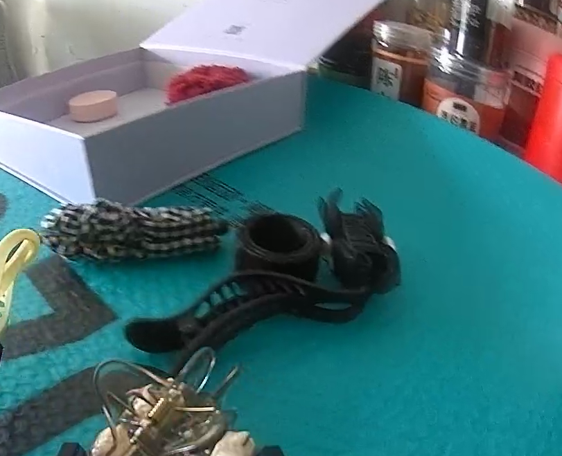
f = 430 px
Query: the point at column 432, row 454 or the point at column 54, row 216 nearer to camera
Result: The point at column 432, row 454.
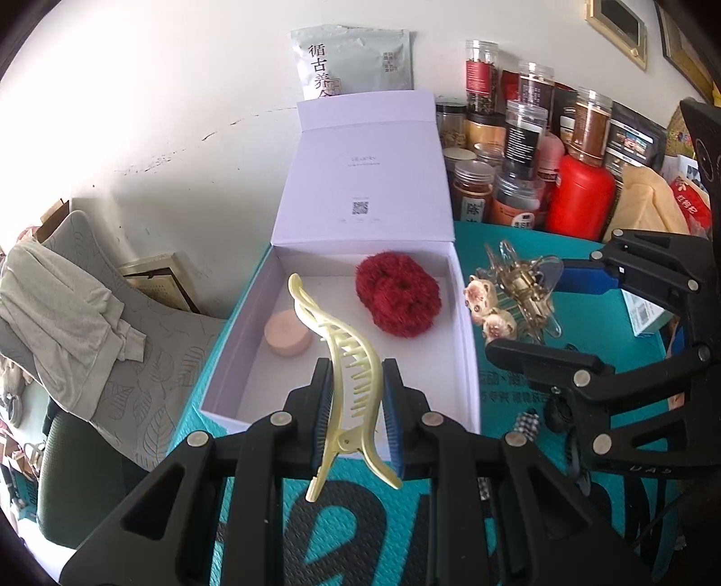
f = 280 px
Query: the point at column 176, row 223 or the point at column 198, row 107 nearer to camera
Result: The point at column 198, row 107.
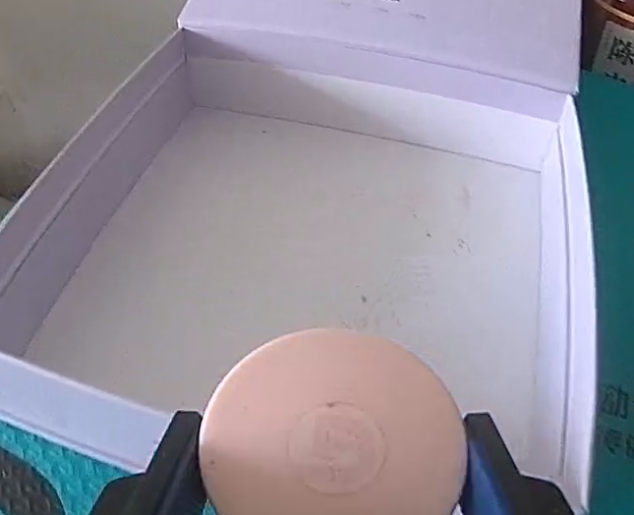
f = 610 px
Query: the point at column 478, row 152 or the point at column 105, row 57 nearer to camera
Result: The point at column 478, row 152.
